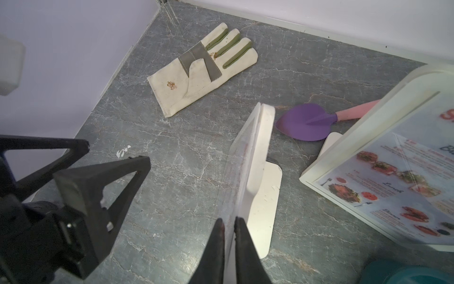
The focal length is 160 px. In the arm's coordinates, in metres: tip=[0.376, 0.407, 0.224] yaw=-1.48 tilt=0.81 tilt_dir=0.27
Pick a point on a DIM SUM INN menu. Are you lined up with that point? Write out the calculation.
DIM SUM INN menu: at (393, 182)
Spot straight below the gripper: (250, 207)
Error right in the picture ≈ 0.158 m
Error up in the picture ≈ 0.031 m
Picture right, in the arm's axes = (cos(yaw), sin(yaw)) = (cos(-1.48), sin(-1.48)) = (0.091, -0.996)
Picture up, in the arm's axes = (-sin(yaw), cos(yaw)) = (0.996, 0.091)
Move = error right · picture right + error up · picture up = 0.158 · (0.091, -0.996) + 0.031 · (0.996, 0.091) = (0.045, -0.155) m
New position = tip + move = (0.376, 0.407) + (0.045, -0.155) = (0.421, 0.252) m
Length of the move = √(0.045² + (-0.155)²) = 0.161 m
Lined up (within 0.02 m)? 0.161 ≥ 0.02, so no
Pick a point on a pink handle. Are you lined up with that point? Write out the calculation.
Pink handle: at (355, 113)
Spot straight below the gripper: (250, 207)
Error right in the picture ≈ 0.193 m
Error up in the picture ≈ 0.150 m
Picture right, in the arm's axes = (cos(yaw), sin(yaw)) = (cos(-1.48), sin(-1.48)) = (0.091, -0.996)
Picture up, in the arm's axes = (-sin(yaw), cos(yaw)) = (0.996, 0.091)
Move = error right · picture right + error up · picture up = 0.193 · (0.091, -0.996) + 0.150 · (0.996, 0.091) = (0.167, -0.179) m
New position = tip + move = (0.376, 0.407) + (0.167, -0.179) = (0.543, 0.228) m
Length of the move = √(0.167² + (-0.179)²) = 0.245 m
Lined up (within 0.02 m)? 0.245 ≥ 0.02, so no
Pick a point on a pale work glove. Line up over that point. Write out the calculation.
Pale work glove: at (223, 54)
Spot straight below the gripper: (250, 207)
Error right in the picture ≈ -0.052 m
Error up in the picture ≈ 0.315 m
Picture right, in the arm's axes = (cos(yaw), sin(yaw)) = (cos(-1.48), sin(-1.48)) = (0.091, -0.996)
Picture up, in the arm's axes = (-sin(yaw), cos(yaw)) = (0.996, 0.091)
Move = error right · picture right + error up · picture up = -0.052 · (0.091, -0.996) + 0.315 · (0.996, 0.091) = (0.309, 0.080) m
New position = tip + move = (0.376, 0.407) + (0.309, 0.080) = (0.685, 0.487) m
Length of the move = √(0.309² + 0.080²) = 0.319 m
Lined up already (within 0.02 m)? 0.319 ≥ 0.02, so no
